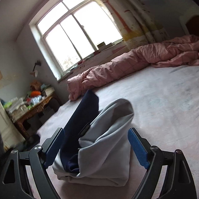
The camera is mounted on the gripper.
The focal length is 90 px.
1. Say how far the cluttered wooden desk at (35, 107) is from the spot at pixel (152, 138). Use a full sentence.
The vector from the cluttered wooden desk at (35, 107) to the spot at pixel (152, 138) has a length of 139.9 cm.
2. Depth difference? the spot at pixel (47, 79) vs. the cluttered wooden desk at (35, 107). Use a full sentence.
How much farther the spot at pixel (47, 79) is than the cluttered wooden desk at (35, 107) from the camera: 38.3 cm.
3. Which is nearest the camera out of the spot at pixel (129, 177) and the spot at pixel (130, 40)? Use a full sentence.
Comparing the spot at pixel (129, 177) and the spot at pixel (130, 40), the smaller distance from the camera belongs to the spot at pixel (129, 177).
